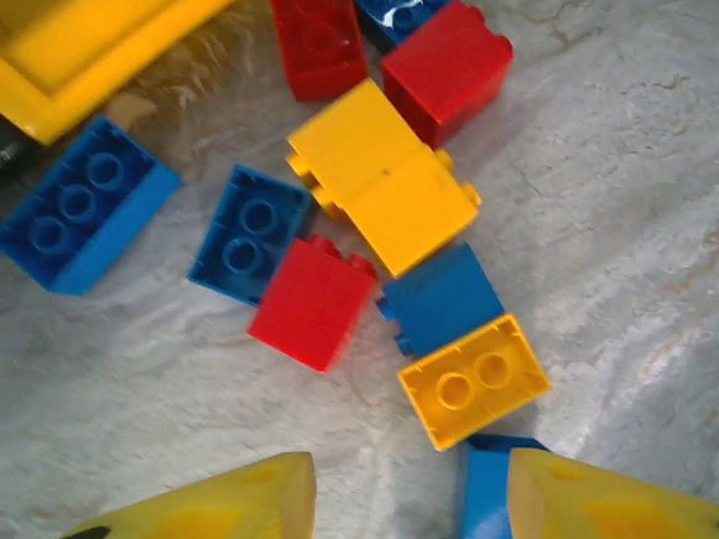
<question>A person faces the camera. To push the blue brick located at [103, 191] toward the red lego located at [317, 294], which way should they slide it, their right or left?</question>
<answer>left</answer>
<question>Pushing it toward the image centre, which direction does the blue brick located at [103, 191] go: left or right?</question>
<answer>right</answer>
